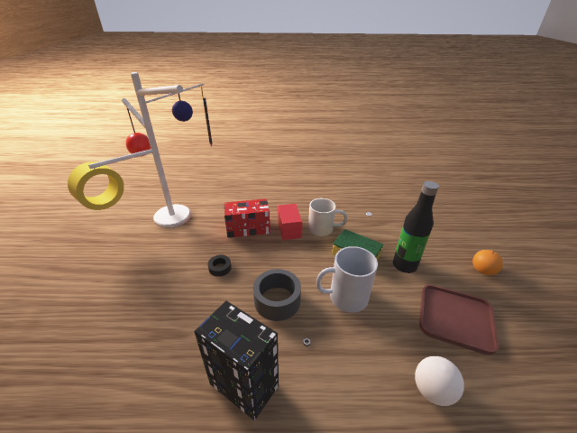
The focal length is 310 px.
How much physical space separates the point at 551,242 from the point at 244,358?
89.9cm

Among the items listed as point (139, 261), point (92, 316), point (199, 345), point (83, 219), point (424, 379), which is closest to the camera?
point (199, 345)

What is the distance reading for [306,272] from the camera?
756mm

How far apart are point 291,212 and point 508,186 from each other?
0.80m

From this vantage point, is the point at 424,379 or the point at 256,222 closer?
the point at 424,379

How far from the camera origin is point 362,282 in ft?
2.00

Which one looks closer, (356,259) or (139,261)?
(356,259)

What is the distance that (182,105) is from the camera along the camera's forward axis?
0.61 m

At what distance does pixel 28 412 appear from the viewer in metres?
0.51

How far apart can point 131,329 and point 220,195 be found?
1.656 ft

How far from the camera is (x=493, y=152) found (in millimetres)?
1307

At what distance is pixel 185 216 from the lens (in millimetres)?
911

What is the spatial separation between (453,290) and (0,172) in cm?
151.8

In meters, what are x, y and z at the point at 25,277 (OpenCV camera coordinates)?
(-0.620, 0.144, 0.737)

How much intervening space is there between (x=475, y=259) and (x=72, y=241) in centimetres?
103.3

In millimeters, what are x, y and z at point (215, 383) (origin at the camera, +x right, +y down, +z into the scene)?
(-121, 279, 521)

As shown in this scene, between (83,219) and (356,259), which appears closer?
(356,259)

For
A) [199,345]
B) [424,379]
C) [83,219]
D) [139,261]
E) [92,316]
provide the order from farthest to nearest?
[83,219], [139,261], [92,316], [424,379], [199,345]

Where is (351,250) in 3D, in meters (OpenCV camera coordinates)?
(0.134, 0.072, 0.669)

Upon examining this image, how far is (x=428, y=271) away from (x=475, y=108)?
56.29 inches

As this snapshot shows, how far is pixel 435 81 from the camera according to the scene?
2.23 m

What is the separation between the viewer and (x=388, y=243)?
845 millimetres

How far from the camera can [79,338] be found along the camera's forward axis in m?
0.61
